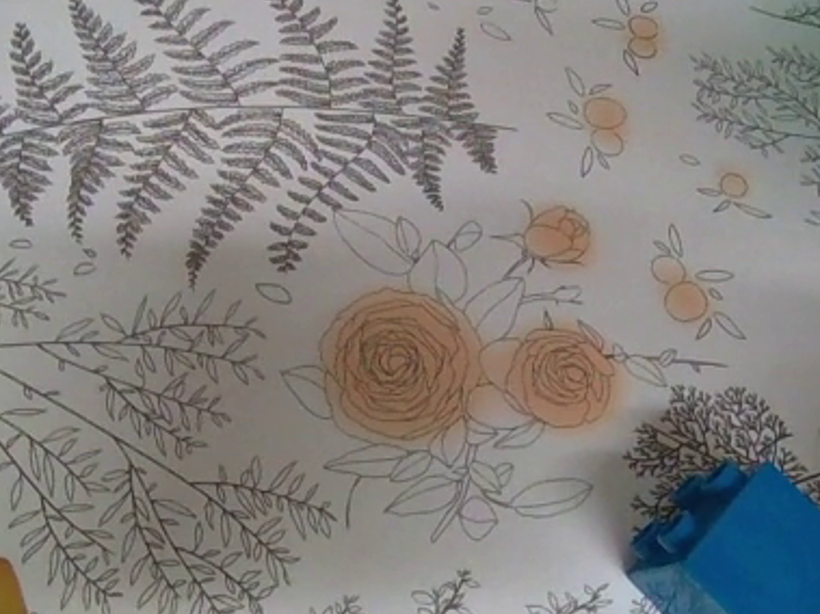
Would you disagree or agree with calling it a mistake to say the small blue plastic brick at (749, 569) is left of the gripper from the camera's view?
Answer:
Agree.
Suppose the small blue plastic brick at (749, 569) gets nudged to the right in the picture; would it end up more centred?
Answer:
No.
